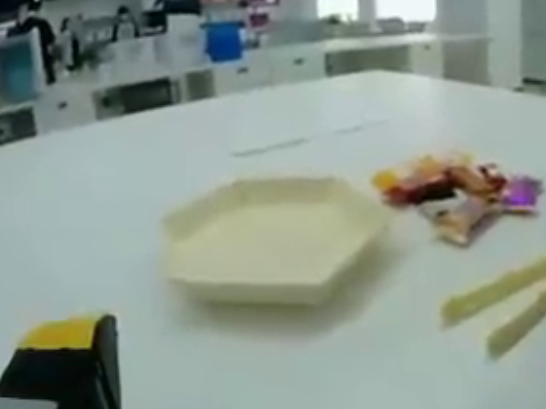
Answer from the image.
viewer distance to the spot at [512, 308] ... 25.1 centimetres
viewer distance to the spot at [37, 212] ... 53.2 centimetres
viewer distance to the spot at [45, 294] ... 34.3 centimetres
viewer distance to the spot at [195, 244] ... 39.6 centimetres
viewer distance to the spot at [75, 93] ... 215.6 centimetres
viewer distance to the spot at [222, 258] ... 37.1 centimetres
